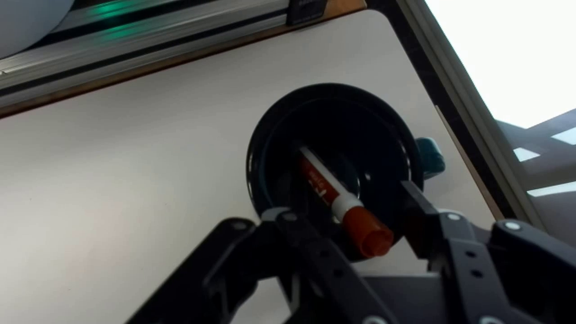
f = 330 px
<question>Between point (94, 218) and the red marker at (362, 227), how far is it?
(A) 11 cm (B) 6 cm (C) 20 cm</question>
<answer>(C) 20 cm</answer>
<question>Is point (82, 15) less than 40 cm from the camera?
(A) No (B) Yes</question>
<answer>(B) Yes</answer>
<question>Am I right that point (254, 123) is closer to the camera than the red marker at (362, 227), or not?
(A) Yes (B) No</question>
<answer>(B) No</answer>
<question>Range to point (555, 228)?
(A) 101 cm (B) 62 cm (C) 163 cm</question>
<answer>(A) 101 cm</answer>
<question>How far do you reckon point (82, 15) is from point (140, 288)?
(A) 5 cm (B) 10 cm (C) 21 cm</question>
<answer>(C) 21 cm</answer>
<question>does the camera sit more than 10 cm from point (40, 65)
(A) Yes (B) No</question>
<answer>(A) Yes</answer>
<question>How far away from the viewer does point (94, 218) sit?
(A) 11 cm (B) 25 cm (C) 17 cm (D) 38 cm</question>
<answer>(B) 25 cm</answer>
